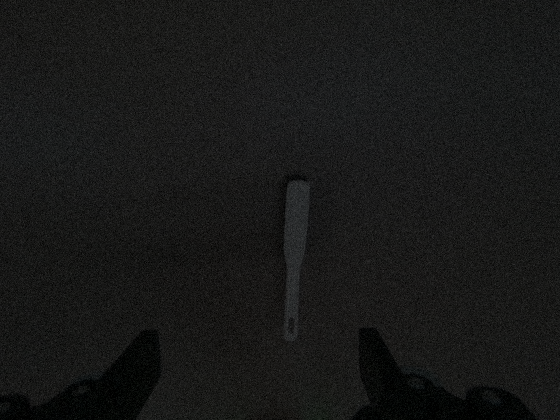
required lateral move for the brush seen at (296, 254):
right
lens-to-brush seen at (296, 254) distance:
591 mm
